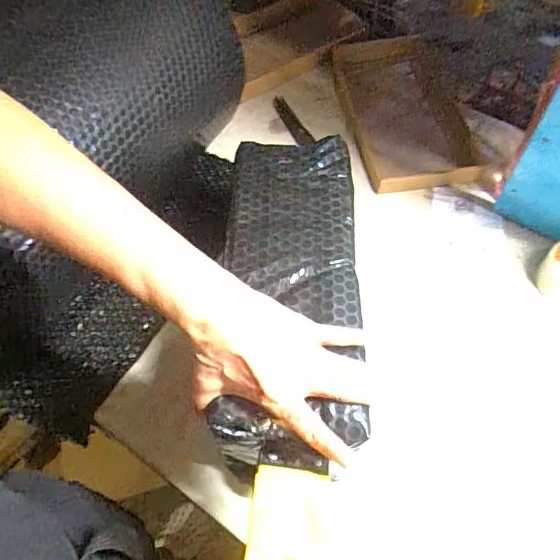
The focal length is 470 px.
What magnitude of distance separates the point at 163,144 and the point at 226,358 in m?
0.334

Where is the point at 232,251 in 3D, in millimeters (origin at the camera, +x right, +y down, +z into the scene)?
(-46, -27, 449)

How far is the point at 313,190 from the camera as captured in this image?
48.7cm

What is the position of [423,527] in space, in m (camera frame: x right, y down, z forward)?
(0.153, 0.264, 0.498)

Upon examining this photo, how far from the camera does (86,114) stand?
0.484 metres

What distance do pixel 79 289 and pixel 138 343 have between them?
0.115m

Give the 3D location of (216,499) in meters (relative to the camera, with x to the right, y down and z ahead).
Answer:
(-0.066, 0.227, 0.484)

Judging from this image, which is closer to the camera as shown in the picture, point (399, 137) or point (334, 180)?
point (334, 180)

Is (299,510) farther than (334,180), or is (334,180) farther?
(334,180)

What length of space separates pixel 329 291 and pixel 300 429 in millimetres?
128

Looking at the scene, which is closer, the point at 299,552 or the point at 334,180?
the point at 299,552

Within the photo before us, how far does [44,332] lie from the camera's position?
0.586 metres

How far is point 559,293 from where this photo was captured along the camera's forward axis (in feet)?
2.046

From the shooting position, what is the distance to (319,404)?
363 mm

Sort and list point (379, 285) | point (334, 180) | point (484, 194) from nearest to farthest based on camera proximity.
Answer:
point (334, 180), point (379, 285), point (484, 194)

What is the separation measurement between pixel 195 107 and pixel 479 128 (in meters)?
0.488

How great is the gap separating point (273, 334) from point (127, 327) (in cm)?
31.1

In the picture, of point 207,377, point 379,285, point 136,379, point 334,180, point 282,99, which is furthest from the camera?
point 282,99

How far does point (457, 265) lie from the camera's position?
0.658 metres

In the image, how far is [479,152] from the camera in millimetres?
779

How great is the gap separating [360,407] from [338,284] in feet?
0.366

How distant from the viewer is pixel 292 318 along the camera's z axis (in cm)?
36.2

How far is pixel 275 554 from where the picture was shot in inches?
11.68
